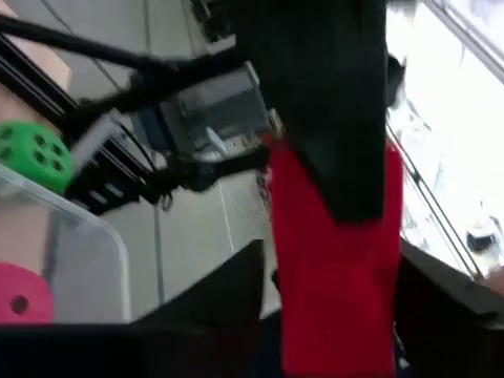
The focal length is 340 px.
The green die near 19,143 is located 442 mm from the end effector's fingertips.
